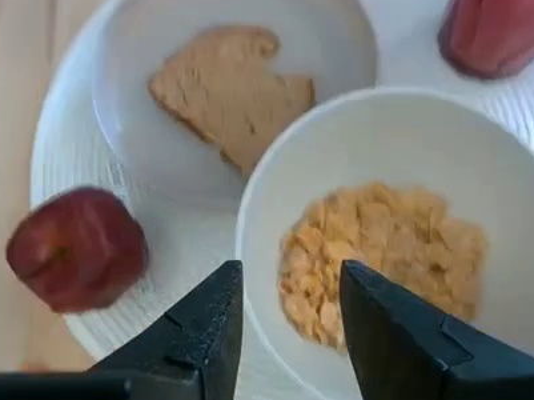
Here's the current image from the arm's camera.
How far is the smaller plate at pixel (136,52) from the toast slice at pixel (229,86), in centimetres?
7.5 cm.
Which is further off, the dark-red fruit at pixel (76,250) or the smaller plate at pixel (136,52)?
The smaller plate.
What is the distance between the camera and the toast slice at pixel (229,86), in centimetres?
28.0 cm.
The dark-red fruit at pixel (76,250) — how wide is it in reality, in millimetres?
58 mm.
